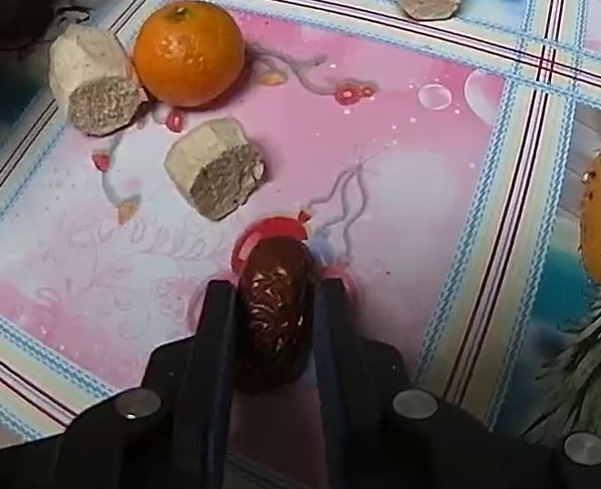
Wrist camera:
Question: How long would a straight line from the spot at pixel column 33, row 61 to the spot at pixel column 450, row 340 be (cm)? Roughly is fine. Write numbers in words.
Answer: seventeen centimetres

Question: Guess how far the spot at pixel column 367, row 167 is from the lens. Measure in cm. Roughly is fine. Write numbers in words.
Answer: fifteen centimetres

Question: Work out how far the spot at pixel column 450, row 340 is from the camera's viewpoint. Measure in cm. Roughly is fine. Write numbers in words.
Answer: thirteen centimetres

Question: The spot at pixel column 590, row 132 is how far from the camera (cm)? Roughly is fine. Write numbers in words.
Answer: fifteen centimetres

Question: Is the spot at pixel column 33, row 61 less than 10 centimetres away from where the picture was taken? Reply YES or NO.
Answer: NO

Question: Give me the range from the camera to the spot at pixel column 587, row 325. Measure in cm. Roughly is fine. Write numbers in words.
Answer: twelve centimetres

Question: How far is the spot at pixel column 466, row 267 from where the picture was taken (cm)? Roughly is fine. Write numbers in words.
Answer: thirteen centimetres

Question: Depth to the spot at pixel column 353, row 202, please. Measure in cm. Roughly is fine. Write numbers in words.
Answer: fourteen centimetres

